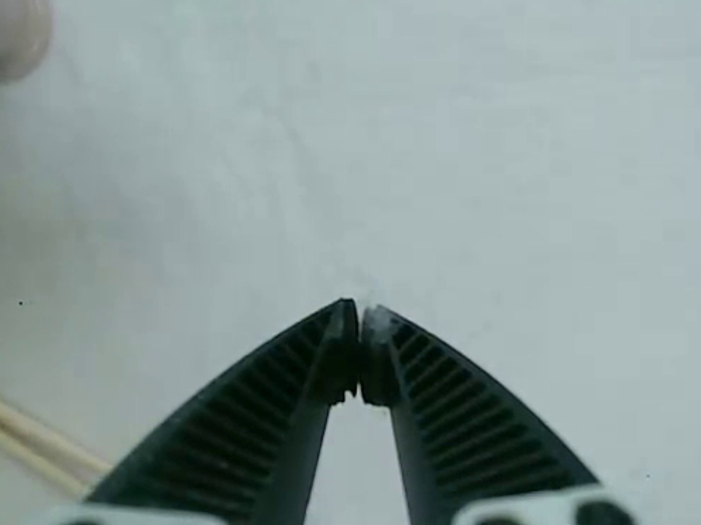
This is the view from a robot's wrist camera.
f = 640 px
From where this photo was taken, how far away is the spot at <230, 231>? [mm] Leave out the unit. 220
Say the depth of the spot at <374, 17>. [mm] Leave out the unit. 215
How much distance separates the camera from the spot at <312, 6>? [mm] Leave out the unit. 214
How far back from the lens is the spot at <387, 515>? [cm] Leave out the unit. 23.4
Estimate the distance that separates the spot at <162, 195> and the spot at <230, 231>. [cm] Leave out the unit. 2.5
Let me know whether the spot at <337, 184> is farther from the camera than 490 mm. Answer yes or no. no
